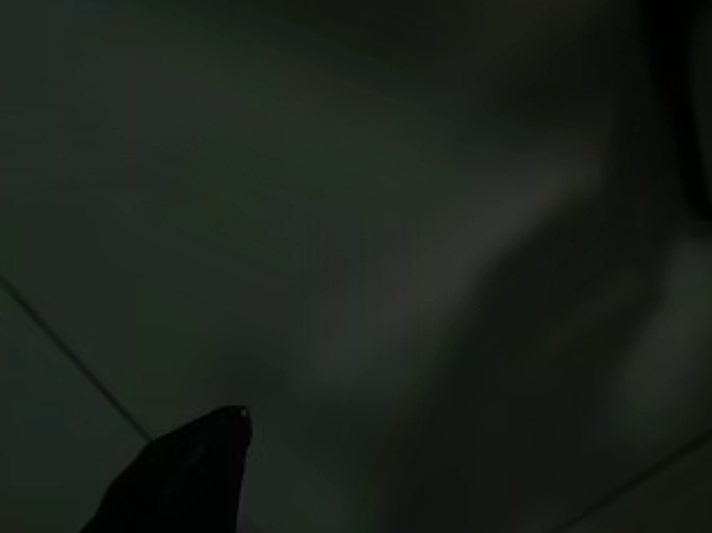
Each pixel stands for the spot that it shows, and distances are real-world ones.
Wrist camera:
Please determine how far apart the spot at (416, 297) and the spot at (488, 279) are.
4.3 centimeters
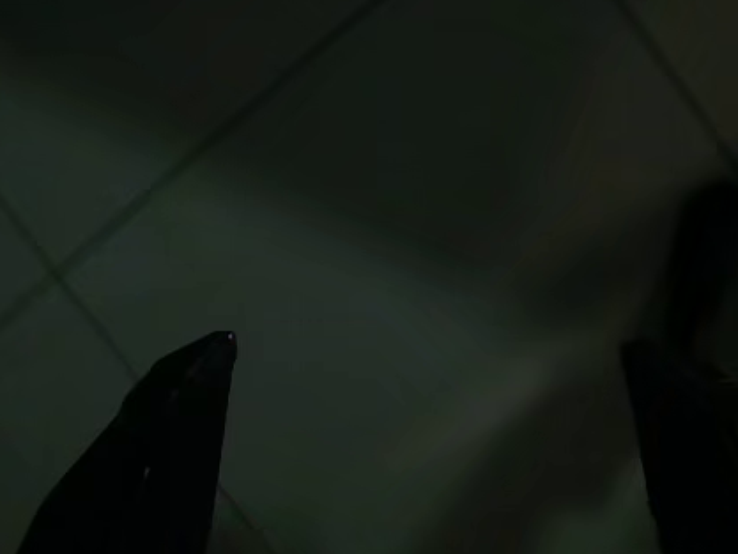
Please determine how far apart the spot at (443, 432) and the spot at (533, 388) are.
8.1 centimeters
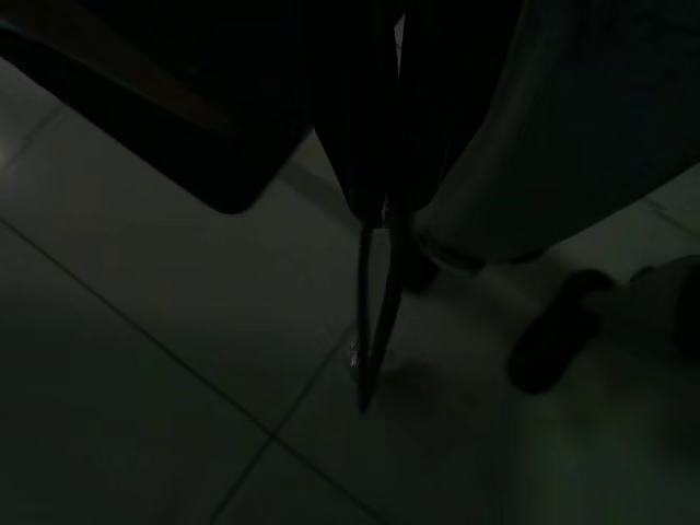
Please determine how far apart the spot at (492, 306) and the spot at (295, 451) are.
32.0 centimeters
